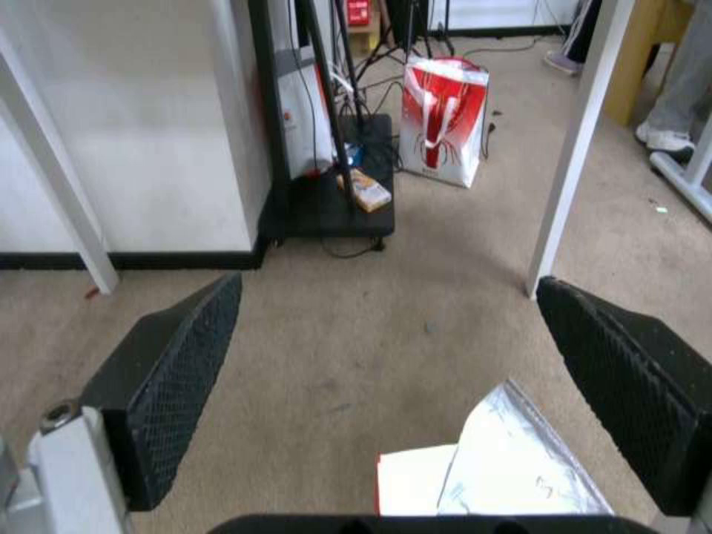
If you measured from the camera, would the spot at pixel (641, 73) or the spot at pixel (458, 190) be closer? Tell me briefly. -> the spot at pixel (458, 190)
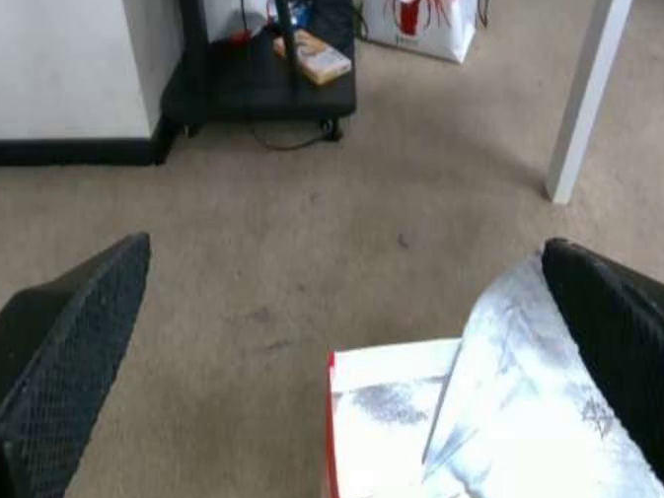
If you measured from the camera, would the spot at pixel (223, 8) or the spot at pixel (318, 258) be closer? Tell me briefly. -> the spot at pixel (318, 258)
